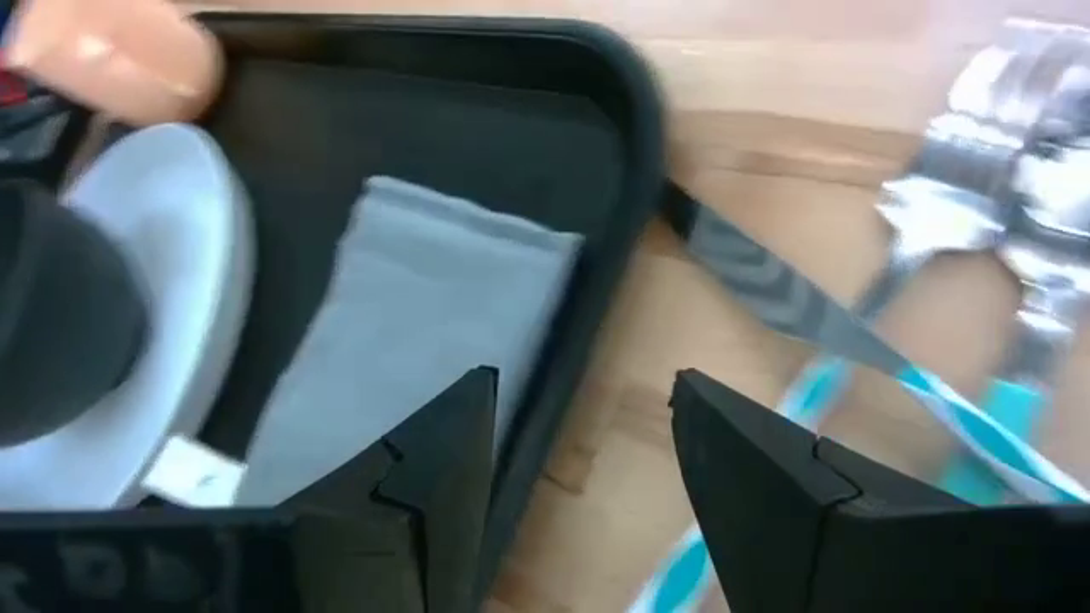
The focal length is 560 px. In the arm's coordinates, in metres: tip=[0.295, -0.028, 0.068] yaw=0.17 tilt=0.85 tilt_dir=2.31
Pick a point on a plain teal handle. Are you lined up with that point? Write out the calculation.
Plain teal handle: pixel (1012, 406)
Spot straight below the gripper: (707, 434)
Error right in the image ≈ 0.076 m
Error up in the image ≈ 0.003 m
Image right, in the arm's axes = (cos(yaw), sin(yaw)) = (cos(0.17), sin(0.17)) = (0.986, 0.169)
Image up, in the arm's axes = (-sin(yaw), cos(yaw)) = (-0.169, 0.986)
Move = error right × image right + error up × image up = 0.076 × (0.986, 0.169) + 0.003 × (-0.169, 0.986) = (0.074, 0.016) m
New position = tip + move = (0.295, -0.028) + (0.074, 0.016) = (0.369, -0.012) m
Length of the move = √(0.074² + 0.016²) = 0.076 m
Lined up (within 0.02 m)? 0.076 ≥ 0.02, so no
